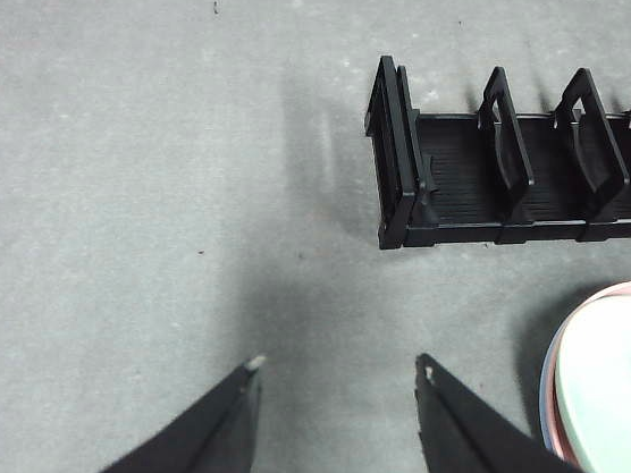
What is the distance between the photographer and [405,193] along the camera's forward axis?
32.5 centimetres

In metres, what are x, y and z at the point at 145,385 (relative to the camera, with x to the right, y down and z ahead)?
(-0.110, 0.097, 0.341)

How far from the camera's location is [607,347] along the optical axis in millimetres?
366

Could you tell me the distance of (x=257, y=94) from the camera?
45.4 cm

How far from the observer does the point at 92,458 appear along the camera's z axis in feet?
1.050

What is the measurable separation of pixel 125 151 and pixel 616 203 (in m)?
0.396

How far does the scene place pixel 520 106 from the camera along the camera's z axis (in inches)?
18.39

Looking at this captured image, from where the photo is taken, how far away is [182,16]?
490 mm

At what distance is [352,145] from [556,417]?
10.08 inches

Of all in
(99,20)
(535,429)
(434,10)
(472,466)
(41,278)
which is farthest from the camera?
(434,10)

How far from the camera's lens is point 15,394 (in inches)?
13.18

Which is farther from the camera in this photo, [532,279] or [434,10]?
[434,10]

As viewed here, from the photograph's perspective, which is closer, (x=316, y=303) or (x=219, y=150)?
(x=316, y=303)

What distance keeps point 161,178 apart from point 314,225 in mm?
125

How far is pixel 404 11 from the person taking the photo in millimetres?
512

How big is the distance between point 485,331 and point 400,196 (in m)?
0.122

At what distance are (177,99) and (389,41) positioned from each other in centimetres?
20.5

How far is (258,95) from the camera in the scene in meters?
0.454

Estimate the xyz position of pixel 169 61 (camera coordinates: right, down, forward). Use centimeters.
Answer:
(-12.7, -15.3, 46.4)

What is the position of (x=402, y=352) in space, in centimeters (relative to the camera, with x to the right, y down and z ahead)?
(6.1, 8.2, 35.9)

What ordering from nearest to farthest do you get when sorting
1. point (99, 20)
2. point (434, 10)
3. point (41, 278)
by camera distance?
point (41, 278), point (99, 20), point (434, 10)

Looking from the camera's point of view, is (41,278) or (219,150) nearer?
(41,278)
